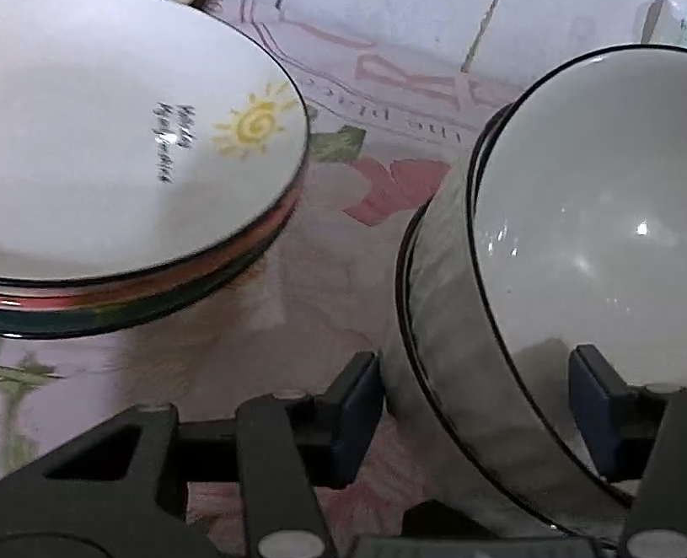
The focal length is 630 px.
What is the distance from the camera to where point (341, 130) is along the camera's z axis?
0.351 meters

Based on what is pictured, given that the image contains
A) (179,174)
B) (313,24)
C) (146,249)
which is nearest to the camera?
(146,249)

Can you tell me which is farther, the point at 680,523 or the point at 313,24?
the point at 313,24

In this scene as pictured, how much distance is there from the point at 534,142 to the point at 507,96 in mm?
328

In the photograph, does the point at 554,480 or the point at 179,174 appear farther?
the point at 179,174

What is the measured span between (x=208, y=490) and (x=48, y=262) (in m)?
0.097

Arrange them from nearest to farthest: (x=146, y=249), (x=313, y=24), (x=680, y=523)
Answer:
(x=680, y=523) < (x=146, y=249) < (x=313, y=24)

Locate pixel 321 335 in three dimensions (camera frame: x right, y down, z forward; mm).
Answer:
(-9, 22, 244)

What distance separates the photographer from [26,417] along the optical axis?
0.601ft

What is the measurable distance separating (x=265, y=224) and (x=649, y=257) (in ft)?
0.405

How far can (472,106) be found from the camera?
0.426m

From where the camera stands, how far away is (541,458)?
0.109 metres

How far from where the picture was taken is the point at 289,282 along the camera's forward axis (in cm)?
25.9

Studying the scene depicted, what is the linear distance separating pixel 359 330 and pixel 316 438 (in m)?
0.145

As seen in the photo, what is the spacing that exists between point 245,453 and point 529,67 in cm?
45.1

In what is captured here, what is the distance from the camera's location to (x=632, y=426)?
102 millimetres

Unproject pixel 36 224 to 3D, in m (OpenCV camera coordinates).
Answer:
(-0.119, -0.018, 0.221)

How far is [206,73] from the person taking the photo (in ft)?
0.946

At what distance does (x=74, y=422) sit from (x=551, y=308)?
154mm

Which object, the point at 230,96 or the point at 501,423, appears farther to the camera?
the point at 230,96

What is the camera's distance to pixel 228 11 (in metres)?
0.410

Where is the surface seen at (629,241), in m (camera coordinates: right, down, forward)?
(0.087, -0.011, 0.180)

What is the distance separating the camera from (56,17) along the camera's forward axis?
280 mm
